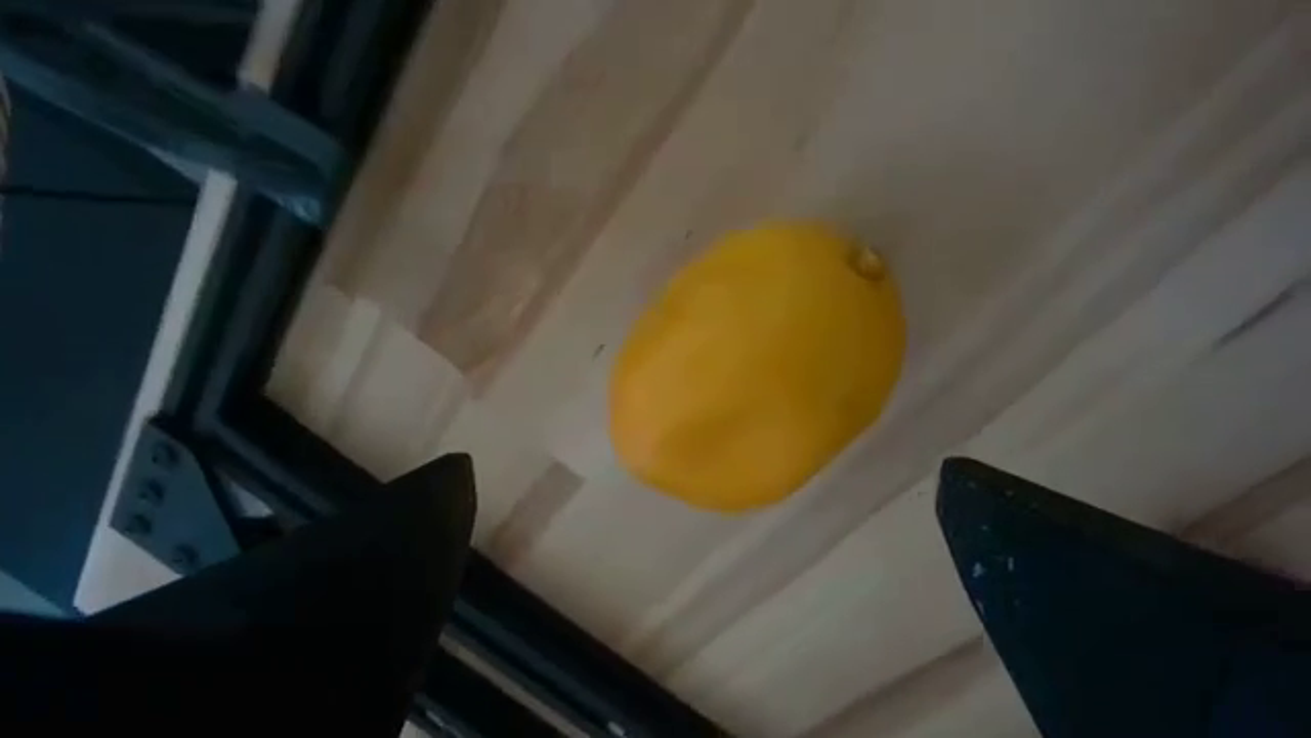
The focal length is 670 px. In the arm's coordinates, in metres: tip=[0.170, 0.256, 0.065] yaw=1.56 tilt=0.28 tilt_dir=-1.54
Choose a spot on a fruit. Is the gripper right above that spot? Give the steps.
Fruit: at (758, 367)
Spot straight below the gripper: (744, 431)
Gap right in the picture: about 0.002 m
Gap up in the picture: about 0.013 m
Picture right, in the arm's axes = (cos(yaw), sin(yaw)) = (cos(1.56), sin(1.56)) = (0.011, 1.000)
Picture up, in the arm's axes = (-sin(yaw), cos(yaw)) = (-1.000, 0.011)
Move = gap right * picture right + gap up * picture up = 0.002 * (0.011, 1.000) + 0.013 * (-1.000, 0.011) = (-0.013, 0.002) m
Target = tip + move = (0.170, 0.256) + (-0.013, 0.002) = (0.157, 0.258) m
Length of the move = sqrt((-0.013)^2 + 0.002^2) = 0.013 m
Lined up (within 0.02 m)? 0.013 < 0.02, so yes
